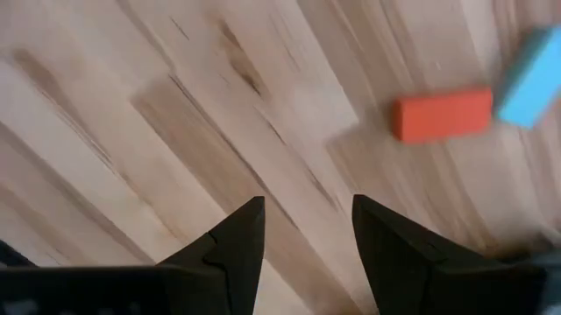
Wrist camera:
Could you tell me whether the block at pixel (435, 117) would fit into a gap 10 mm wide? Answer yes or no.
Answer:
no
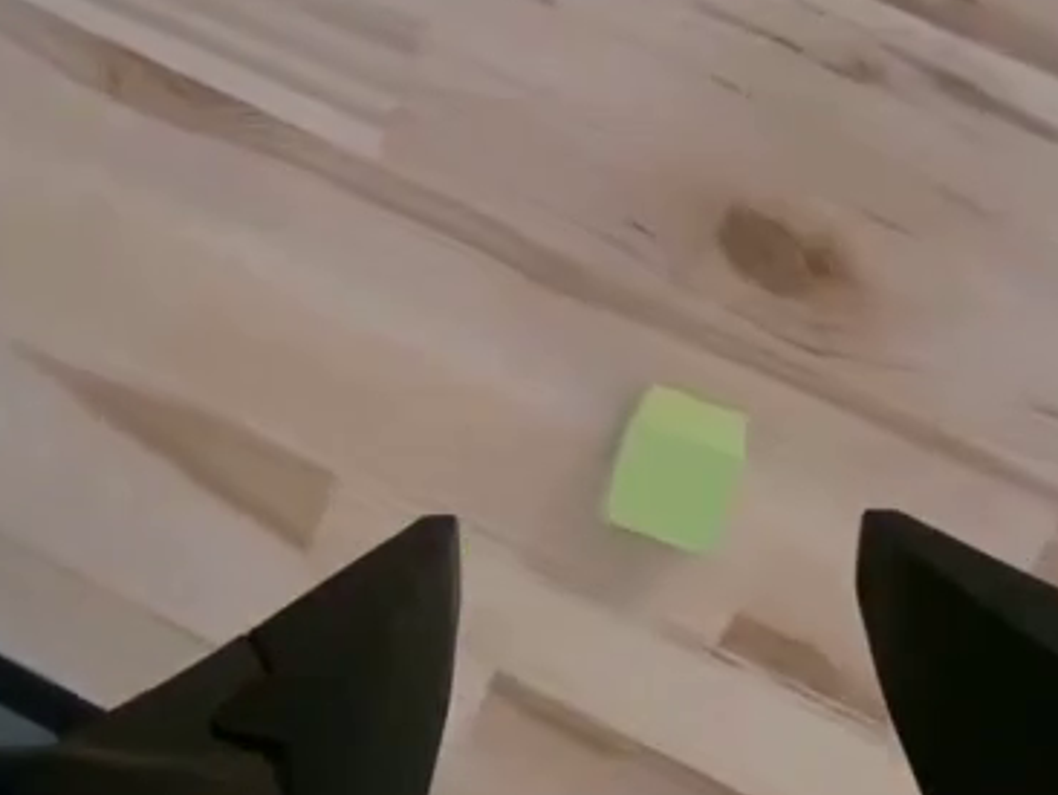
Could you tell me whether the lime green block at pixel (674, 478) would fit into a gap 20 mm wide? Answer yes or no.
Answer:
no
